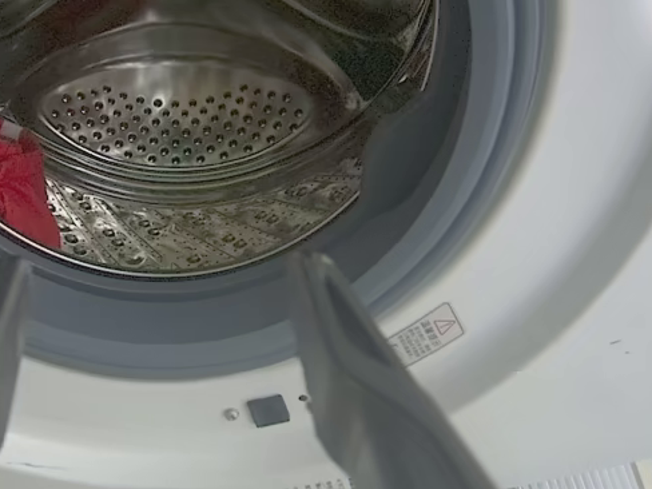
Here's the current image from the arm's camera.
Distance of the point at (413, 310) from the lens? 0.380 m
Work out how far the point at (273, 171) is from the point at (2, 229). 0.374 m
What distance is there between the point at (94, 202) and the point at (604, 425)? 0.511 m
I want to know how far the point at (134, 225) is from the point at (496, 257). 0.433 m
